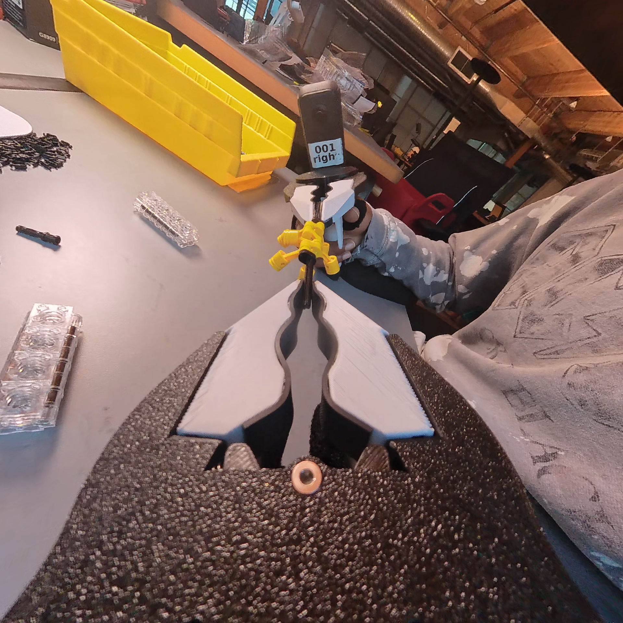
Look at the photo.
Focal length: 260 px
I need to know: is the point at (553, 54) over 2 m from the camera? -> Yes
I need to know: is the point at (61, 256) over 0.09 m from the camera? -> Yes
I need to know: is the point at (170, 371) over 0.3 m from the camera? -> No
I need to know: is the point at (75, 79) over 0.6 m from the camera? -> No
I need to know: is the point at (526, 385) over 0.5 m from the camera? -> No
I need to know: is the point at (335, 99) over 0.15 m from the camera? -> Yes
